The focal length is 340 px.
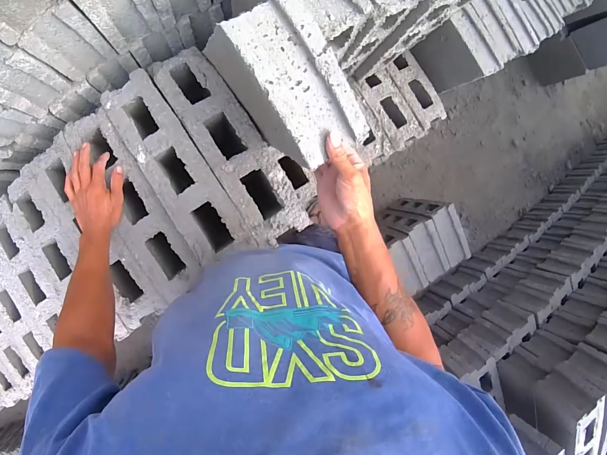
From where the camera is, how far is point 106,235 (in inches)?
18.67

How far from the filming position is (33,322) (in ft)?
1.68

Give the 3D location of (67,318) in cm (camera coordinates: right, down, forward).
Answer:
(-28.9, 11.1, 33.2)

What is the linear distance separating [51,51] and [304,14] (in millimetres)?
383

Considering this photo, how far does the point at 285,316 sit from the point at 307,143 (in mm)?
205

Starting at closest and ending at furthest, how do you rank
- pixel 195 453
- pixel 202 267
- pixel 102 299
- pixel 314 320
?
pixel 195 453 < pixel 314 320 < pixel 102 299 < pixel 202 267

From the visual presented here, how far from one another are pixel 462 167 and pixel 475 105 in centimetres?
33.1

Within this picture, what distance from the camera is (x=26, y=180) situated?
483 mm

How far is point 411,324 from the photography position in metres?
0.40

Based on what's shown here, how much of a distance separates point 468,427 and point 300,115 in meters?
0.35

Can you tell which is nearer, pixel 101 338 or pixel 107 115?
pixel 101 338

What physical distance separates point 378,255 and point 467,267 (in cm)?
118.5

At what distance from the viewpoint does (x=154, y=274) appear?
54.5 cm

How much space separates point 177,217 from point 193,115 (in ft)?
0.57

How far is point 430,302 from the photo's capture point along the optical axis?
132.6 centimetres

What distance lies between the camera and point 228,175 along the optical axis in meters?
0.54

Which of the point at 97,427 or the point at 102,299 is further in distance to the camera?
the point at 102,299

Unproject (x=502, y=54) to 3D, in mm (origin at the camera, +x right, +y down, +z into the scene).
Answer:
(501, -420, 635)

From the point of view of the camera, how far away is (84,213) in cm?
47.9

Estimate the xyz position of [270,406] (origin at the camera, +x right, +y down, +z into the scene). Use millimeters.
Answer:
(-16, 104, 176)

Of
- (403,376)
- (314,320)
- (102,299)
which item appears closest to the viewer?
(403,376)

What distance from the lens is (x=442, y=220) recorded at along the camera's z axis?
1.04 m

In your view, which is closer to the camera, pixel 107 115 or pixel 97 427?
pixel 97 427
